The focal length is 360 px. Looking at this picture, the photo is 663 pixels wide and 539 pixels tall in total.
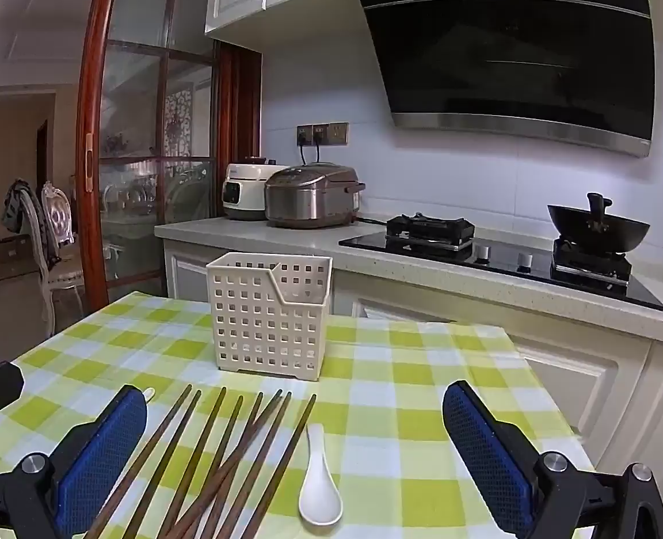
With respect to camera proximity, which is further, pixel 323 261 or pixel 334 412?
pixel 323 261

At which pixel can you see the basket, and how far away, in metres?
(270, 311), 0.425 metres

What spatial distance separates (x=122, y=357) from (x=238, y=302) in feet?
0.721

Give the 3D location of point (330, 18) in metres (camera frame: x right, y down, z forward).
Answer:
(0.023, -0.964, 1.120)

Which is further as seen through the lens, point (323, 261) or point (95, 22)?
point (95, 22)

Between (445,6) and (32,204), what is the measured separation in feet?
7.751

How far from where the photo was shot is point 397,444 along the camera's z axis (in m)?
0.331

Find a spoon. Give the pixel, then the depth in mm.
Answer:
(319, 489), 255 mm

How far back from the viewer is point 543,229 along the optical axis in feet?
3.411

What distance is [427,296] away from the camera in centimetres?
71.4

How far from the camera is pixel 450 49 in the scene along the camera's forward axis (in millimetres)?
879

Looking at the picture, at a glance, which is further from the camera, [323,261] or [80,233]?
[80,233]

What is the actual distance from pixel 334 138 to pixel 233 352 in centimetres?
117.8

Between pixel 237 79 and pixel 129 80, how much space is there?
22.31 inches

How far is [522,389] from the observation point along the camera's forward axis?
42.8 centimetres

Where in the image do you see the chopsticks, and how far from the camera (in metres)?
[217,482], 0.258 metres

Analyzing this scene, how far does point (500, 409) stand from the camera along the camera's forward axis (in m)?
0.387

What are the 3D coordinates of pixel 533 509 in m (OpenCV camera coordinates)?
(0.047, 0.052, 0.056)

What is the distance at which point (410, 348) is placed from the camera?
21.61 inches

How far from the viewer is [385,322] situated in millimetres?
652
